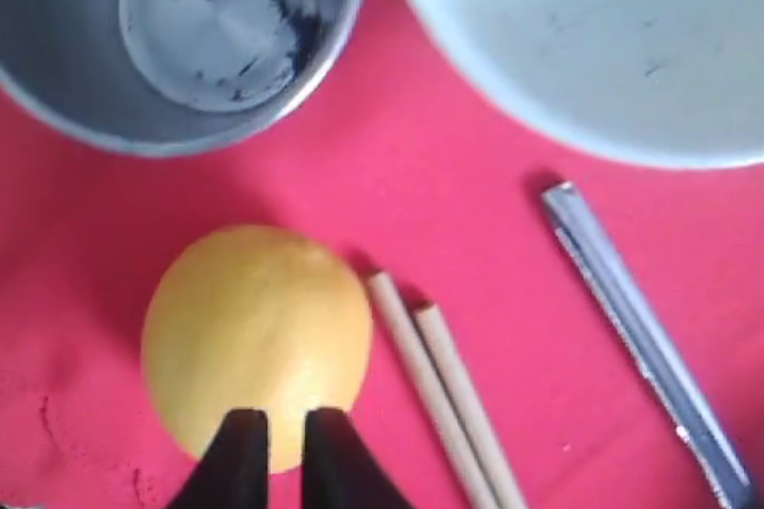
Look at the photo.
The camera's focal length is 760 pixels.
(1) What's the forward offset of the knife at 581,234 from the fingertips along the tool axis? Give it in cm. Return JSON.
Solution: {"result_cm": 10}
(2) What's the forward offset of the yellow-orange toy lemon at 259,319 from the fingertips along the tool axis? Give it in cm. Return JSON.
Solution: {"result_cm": 6}
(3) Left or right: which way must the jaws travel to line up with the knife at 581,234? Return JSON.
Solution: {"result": "right"}
